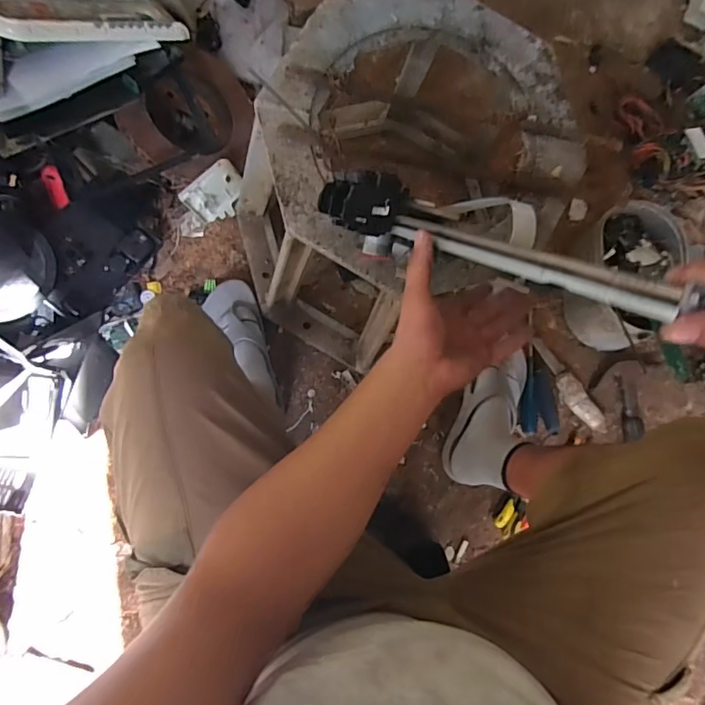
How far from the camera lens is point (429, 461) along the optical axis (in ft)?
2.994

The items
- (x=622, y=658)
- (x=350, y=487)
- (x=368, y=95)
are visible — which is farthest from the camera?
(x=368, y=95)

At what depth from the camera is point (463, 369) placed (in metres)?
0.430

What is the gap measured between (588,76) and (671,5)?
0.296 m

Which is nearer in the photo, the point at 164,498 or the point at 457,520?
the point at 164,498

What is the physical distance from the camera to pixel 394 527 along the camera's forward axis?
82.4 centimetres

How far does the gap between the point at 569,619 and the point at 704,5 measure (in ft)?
4.305

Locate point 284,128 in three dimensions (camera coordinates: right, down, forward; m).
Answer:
(-0.082, -0.268, 0.597)

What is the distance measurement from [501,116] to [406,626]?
58.4 cm

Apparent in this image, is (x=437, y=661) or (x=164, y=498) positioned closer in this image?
(x=437, y=661)

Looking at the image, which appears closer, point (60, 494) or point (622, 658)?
point (622, 658)

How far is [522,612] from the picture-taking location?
0.442 metres

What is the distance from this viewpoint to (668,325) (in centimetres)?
25.8

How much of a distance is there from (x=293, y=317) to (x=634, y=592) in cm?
64.9

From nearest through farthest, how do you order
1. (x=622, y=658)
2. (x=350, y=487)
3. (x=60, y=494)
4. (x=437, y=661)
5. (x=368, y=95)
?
1. (x=437, y=661)
2. (x=350, y=487)
3. (x=622, y=658)
4. (x=60, y=494)
5. (x=368, y=95)

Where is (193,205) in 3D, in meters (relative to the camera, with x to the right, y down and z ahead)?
(-0.283, -0.262, 0.885)

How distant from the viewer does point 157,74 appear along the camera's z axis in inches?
30.64

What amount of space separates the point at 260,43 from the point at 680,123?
2.935 ft

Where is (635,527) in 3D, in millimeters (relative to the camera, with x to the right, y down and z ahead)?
(240, 149, 431)

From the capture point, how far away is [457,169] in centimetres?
99.3

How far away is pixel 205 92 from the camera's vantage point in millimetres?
907

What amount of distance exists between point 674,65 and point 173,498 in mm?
1304

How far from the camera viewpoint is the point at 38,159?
81.5 cm
